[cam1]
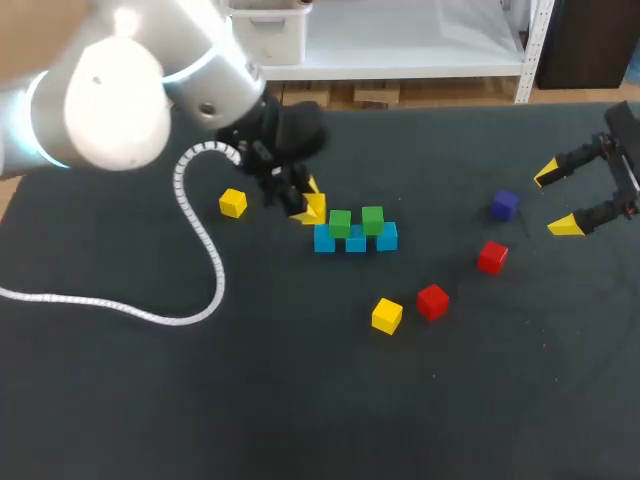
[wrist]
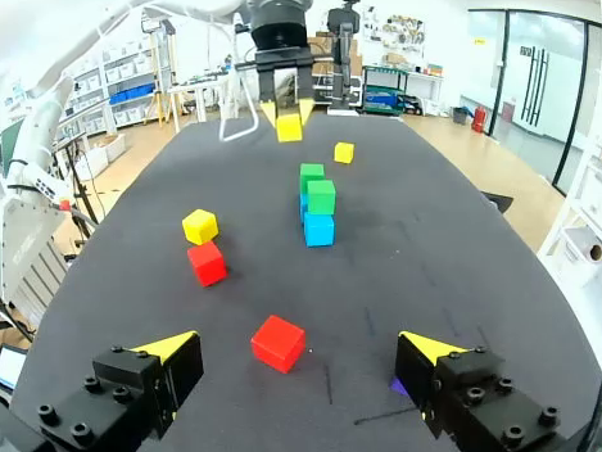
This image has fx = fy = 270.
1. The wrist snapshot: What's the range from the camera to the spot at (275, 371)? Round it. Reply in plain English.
0.2 m from the camera.
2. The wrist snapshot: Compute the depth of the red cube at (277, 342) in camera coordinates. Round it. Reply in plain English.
Its depth is about 0.2 m.
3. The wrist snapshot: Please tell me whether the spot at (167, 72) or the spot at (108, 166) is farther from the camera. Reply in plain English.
Probably the spot at (167, 72).
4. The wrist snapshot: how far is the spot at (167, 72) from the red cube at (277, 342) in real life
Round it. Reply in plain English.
The distance is about 4.8 m.
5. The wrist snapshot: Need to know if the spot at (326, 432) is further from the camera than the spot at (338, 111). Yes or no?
no
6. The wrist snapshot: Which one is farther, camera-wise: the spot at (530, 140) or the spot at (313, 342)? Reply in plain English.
The spot at (530, 140) sits farther back.
